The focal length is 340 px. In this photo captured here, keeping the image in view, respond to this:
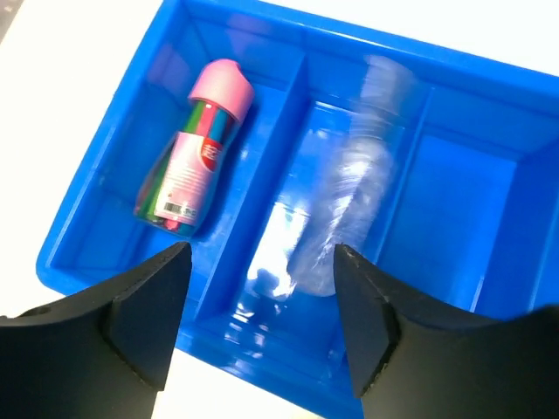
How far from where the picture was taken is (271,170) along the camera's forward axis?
0.239 m

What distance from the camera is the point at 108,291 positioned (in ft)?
0.297

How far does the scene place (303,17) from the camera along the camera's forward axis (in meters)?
0.195

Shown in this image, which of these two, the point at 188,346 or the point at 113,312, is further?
the point at 188,346

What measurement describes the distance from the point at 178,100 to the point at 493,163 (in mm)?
233

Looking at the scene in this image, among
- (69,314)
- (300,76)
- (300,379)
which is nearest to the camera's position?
(69,314)

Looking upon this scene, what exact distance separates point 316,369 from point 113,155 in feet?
0.560

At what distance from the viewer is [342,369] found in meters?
0.214

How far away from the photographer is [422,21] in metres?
0.278

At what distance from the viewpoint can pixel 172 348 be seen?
12.5cm

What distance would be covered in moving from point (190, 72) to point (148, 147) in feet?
0.210

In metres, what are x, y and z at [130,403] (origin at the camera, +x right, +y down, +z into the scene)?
(-0.038, 0.050, 0.090)

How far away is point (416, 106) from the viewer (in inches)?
8.73

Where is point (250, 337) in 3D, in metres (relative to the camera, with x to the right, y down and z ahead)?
(-0.015, 0.080, 0.219)

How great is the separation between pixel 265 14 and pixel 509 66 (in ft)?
0.444

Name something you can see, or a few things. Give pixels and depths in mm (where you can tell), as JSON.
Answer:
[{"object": "clear bottle", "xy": [349, 210]}, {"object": "pink tube", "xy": [196, 148], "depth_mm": 230}]

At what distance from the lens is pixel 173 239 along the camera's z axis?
262mm

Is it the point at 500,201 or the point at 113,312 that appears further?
the point at 500,201
